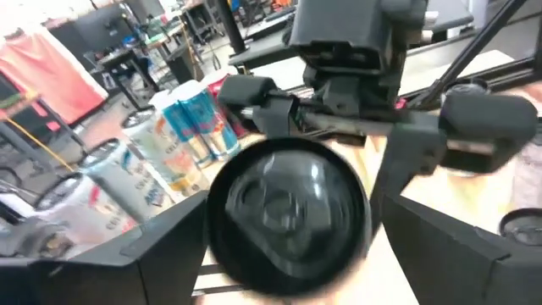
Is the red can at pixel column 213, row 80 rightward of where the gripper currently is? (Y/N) N
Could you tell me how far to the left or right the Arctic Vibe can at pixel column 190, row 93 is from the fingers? 14.6 cm left
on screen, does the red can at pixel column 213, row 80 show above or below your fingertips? above
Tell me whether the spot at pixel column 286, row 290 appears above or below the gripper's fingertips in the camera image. below
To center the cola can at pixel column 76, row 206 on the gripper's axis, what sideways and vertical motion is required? 20.7 cm left and 8.5 cm down
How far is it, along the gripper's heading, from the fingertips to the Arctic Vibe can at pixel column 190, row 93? 35.6 cm
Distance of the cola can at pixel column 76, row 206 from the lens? 27.1 cm
